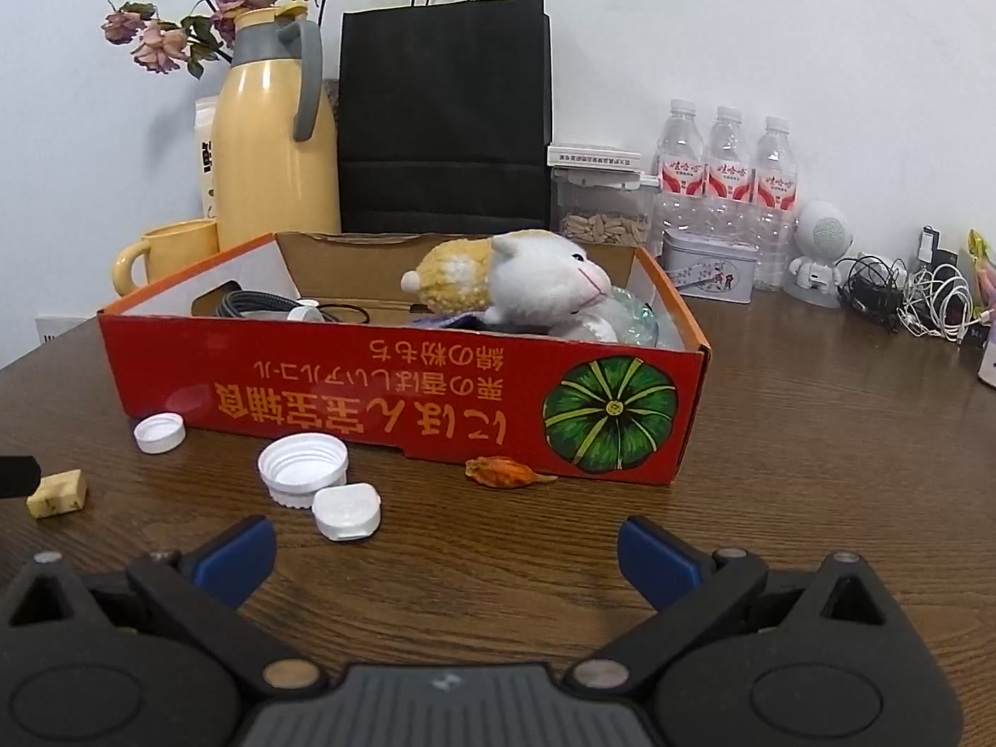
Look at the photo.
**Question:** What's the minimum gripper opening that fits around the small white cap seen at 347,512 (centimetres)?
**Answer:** 2.7cm

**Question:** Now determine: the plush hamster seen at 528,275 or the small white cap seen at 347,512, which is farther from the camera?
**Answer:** The plush hamster is more distant.

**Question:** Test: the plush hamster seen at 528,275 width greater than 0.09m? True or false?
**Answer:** false

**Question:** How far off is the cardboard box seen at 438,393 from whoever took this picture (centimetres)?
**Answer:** The cardboard box seen at 438,393 sits about 23.6cm away.

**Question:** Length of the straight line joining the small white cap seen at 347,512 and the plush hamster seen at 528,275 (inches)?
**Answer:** It comes to 5.5in.

